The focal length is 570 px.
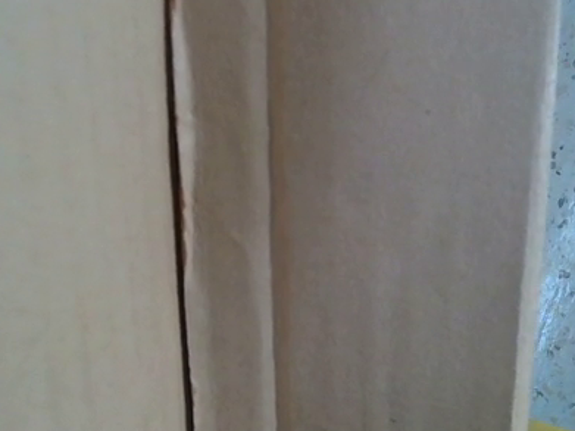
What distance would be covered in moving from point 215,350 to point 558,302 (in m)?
0.132

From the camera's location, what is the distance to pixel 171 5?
5.7cm

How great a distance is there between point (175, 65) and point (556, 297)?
142 mm

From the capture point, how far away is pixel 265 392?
0.206 feet

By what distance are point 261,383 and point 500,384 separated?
0.085ft

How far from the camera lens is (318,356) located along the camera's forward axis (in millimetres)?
61

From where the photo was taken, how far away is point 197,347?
0.206 ft

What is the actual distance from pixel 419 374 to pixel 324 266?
16 mm

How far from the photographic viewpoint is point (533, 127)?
5.4 cm

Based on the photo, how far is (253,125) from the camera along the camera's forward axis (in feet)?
0.191

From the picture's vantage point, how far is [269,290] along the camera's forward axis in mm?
61

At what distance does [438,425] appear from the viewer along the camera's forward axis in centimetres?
6.0

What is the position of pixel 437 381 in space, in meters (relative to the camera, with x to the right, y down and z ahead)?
(0.016, 0.018, 0.060)

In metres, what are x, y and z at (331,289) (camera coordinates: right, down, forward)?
(0.005, 0.008, 0.060)

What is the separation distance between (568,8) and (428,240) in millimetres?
122

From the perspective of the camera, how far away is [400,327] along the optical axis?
0.059 m

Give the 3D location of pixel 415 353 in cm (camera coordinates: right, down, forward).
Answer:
(1.4, 1.5, 6.0)

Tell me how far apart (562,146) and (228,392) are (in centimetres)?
12.8
